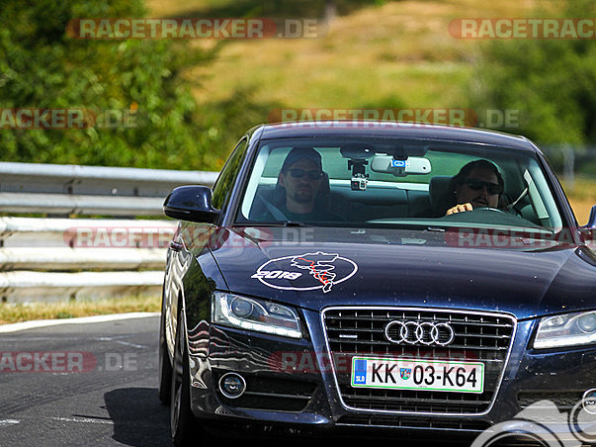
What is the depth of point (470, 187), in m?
13.992
